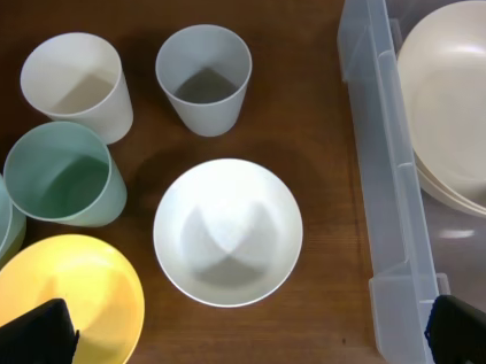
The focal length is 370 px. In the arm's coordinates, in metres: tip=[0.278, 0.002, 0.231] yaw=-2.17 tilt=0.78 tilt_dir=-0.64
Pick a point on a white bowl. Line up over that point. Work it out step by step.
White bowl: at (226, 219)
Spot straight below the gripper: (242, 311)
Error right in the image: about -0.016 m
Error up in the image: about 0.081 m
Image right, in the arm's axes = (cos(yaw), sin(yaw)) = (cos(-2.17), sin(-2.17)) = (-0.564, -0.826)
Image up, in the arm's axes = (-sin(yaw), cos(yaw)) = (0.826, -0.564)
Move = error right * image right + error up * image up = -0.016 * (-0.564, -0.826) + 0.081 * (0.826, -0.564) = (0.076, -0.032) m
New position = tip + move = (0.278, 0.002) + (0.076, -0.032) = (0.354, -0.030) m
Length of the move = sqrt(0.076^2 + (-0.032)^2) = 0.082 m
Lined up before the move (within 0.02 m)? 0.082 >= 0.02, so no
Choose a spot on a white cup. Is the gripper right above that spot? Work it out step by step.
White cup: at (74, 82)
Spot straight below the gripper: (242, 311)
Error right in the image: about -0.159 m
Error up in the image: about 0.199 m
Image right, in the arm's axes = (cos(yaw), sin(yaw)) = (cos(-2.17), sin(-2.17)) = (-0.564, -0.826)
Image up, in the arm's axes = (-sin(yaw), cos(yaw)) = (0.826, -0.564)
Move = error right * image right + error up * image up = -0.159 * (-0.564, -0.826) + 0.199 * (0.826, -0.564) = (0.254, 0.019) m
New position = tip + move = (0.278, 0.002) + (0.254, 0.019) = (0.532, 0.021) m
Length of the move = sqrt(0.254^2 + 0.019^2) = 0.255 m
Lined up (within 0.02 m)? 0.255 >= 0.02, so no
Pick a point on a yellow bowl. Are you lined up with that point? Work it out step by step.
Yellow bowl: at (71, 266)
Spot straight below the gripper: (242, 311)
Error right in the image: about -0.150 m
Error up in the image: about 0.035 m
Image right, in the arm's axes = (cos(yaw), sin(yaw)) = (cos(-2.17), sin(-2.17)) = (-0.564, -0.826)
Image up, in the arm's axes = (-sin(yaw), cos(yaw)) = (0.826, -0.564)
Move = error right * image right + error up * image up = -0.150 * (-0.564, -0.826) + 0.035 * (0.826, -0.564) = (0.114, 0.104) m
New position = tip + move = (0.278, 0.002) + (0.114, 0.104) = (0.392, 0.106) m
Length of the move = sqrt(0.114^2 + 0.104^2) = 0.154 m
Lined up (within 0.02 m)? 0.154 >= 0.02, so no
